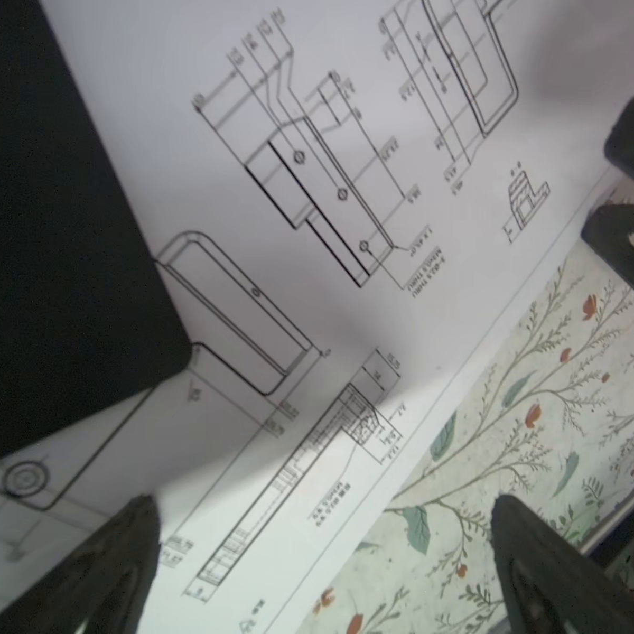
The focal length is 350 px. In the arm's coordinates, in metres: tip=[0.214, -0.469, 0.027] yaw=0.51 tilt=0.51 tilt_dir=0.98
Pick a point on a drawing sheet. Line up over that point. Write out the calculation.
Drawing sheet: pixel (363, 170)
Going straight down, the gripper lands at: (294, 468)
Error right in the image ~ 0.024 m
Error up in the image ~ 0.085 m
Image right, in the arm's axes = (cos(yaw), sin(yaw)) = (cos(0.51), sin(0.51)) = (0.873, 0.488)
Image up, in the arm's axes = (-sin(yaw), cos(yaw)) = (-0.488, 0.873)
Move = error right * image right + error up * image up = 0.024 * (0.873, 0.488) + 0.085 * (-0.488, 0.873) = (-0.021, 0.086) m
Goal = tip + move = (0.214, -0.469) + (-0.021, 0.086) = (0.193, -0.383) m
Distance to move = sqrt((-0.021)**2 + 0.086**2) = 0.089 m
Lined up to begin with (within 0.02 m)? 0.089 >= 0.02, so no
